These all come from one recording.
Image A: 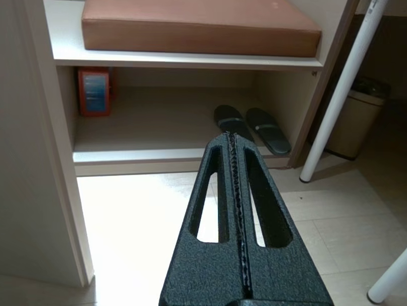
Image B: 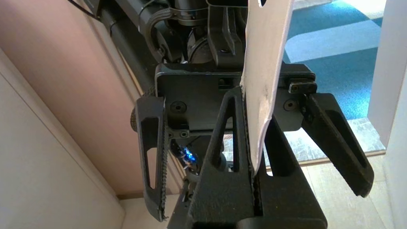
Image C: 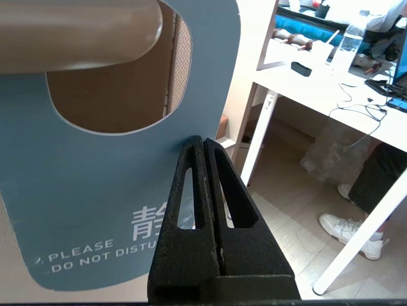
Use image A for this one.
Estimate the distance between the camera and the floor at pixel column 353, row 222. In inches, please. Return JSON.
{"result_in": 42.6}
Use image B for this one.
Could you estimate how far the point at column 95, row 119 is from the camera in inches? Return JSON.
{"result_in": 43.0}
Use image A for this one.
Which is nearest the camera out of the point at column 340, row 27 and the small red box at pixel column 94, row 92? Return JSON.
{"result": "point at column 340, row 27"}
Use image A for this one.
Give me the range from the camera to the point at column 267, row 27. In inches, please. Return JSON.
{"result_in": 37.4}
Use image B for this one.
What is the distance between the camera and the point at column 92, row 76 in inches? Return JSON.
{"result_in": 38.2}
